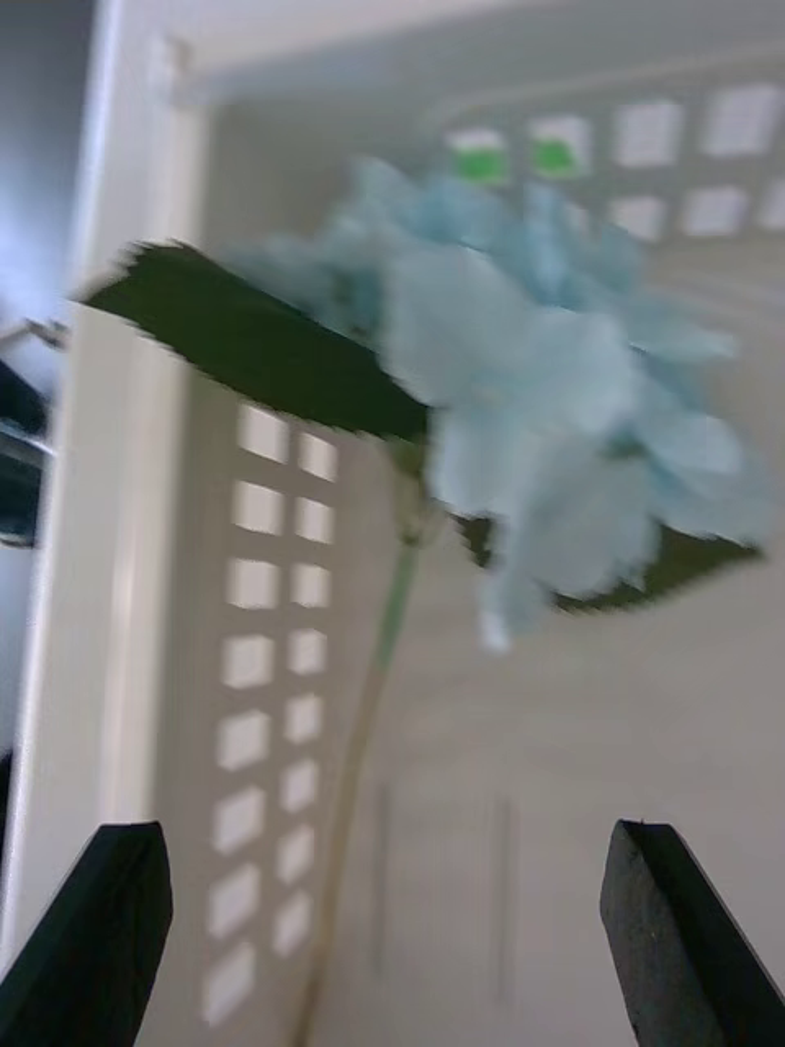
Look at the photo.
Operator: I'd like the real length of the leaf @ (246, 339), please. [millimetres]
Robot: approximately 82 millimetres
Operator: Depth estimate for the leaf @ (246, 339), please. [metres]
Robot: approximately 0.159 metres
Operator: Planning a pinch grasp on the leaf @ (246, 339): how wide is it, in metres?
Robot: approximately 0.025 metres
